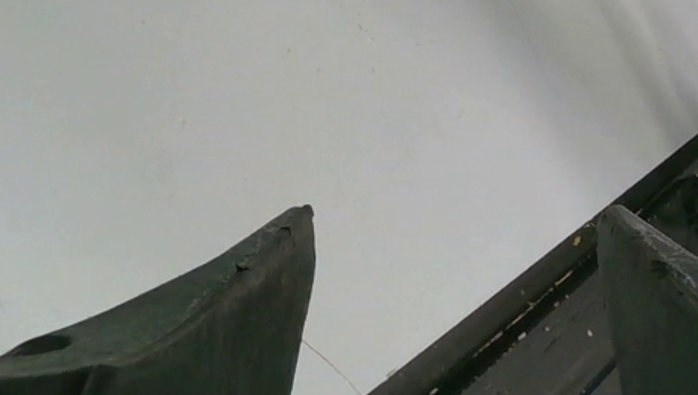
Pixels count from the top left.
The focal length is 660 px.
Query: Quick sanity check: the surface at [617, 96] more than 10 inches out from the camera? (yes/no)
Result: yes
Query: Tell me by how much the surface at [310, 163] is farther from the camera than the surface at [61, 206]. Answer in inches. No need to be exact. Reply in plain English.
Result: The depth offset of the surface at [310, 163] relative to the surface at [61, 206] is 2 inches.
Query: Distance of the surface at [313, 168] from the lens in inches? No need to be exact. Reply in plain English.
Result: The photo places the surface at [313, 168] at a depth of 15 inches.
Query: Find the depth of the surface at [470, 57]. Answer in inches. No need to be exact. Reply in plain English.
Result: Along the camera's viewing axis, the surface at [470, 57] is 17 inches out.
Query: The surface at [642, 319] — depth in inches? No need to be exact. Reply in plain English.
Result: The surface at [642, 319] lies at roughly 4 inches from the camera.
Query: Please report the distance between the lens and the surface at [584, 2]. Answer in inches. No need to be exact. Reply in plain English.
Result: The surface at [584, 2] sits 20 inches from the camera.
